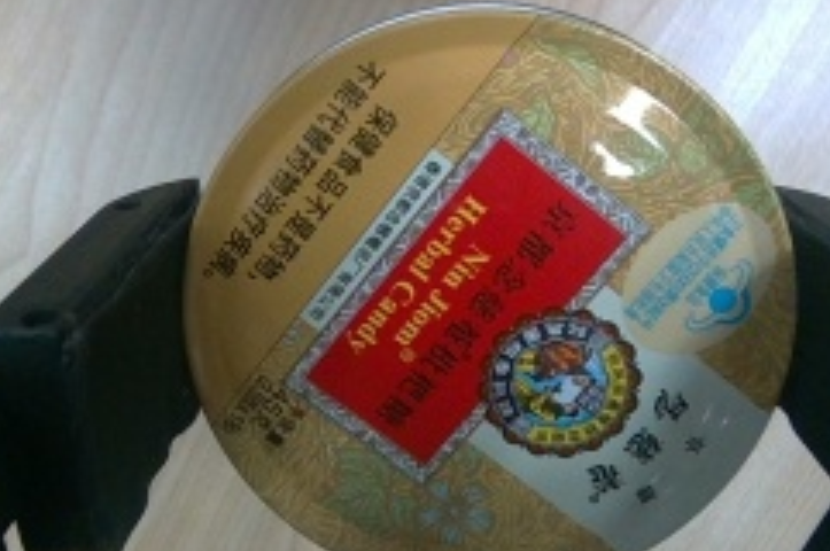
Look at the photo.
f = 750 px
The round candy tin measures seven centimetres across.
